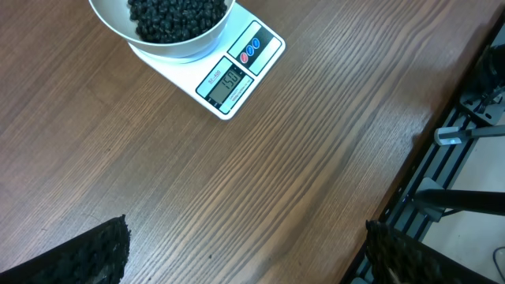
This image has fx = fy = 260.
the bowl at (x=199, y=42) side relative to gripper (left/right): Left.
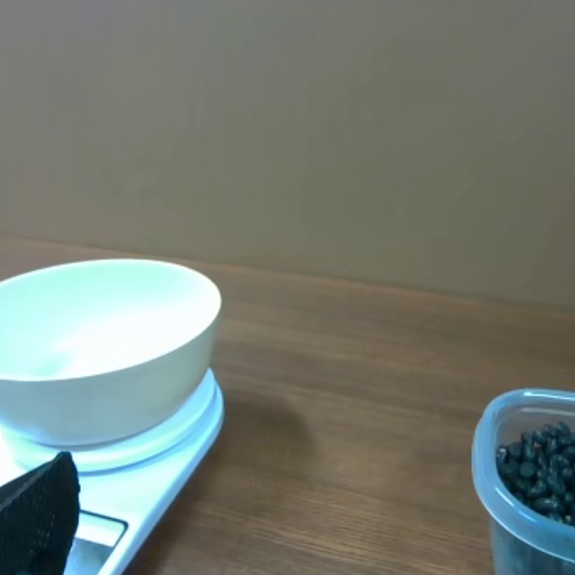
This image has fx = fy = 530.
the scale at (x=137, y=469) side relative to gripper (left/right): Left.
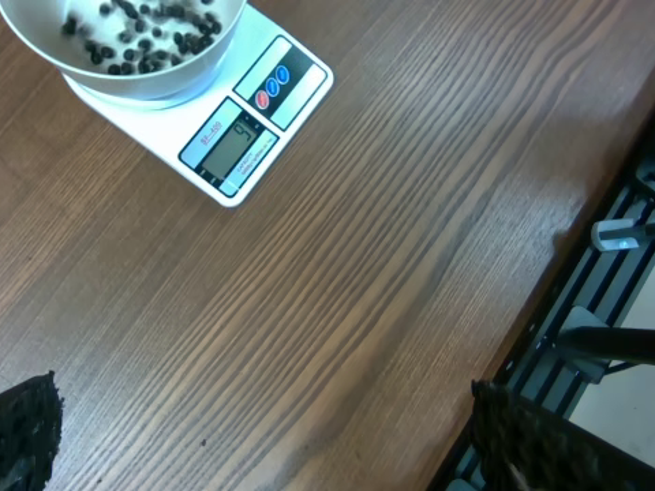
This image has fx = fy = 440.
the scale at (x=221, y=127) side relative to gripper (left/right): Left.
